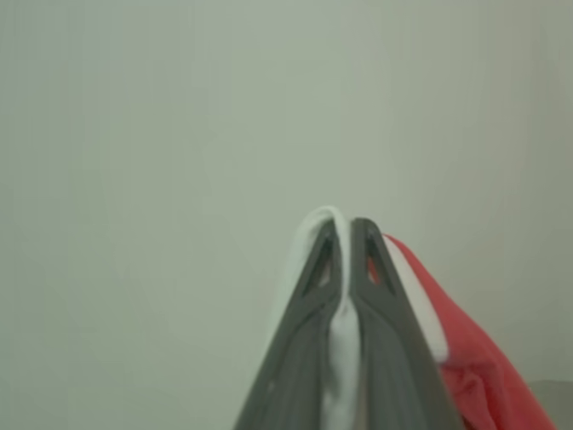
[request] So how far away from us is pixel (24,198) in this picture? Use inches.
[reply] 15.6
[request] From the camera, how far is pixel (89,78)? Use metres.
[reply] 0.423
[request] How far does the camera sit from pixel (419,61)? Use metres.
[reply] 0.624
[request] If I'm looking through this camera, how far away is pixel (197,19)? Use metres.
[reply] 0.473
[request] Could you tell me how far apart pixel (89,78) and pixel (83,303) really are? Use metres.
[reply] 0.215
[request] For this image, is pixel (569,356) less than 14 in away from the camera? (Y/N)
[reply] N.
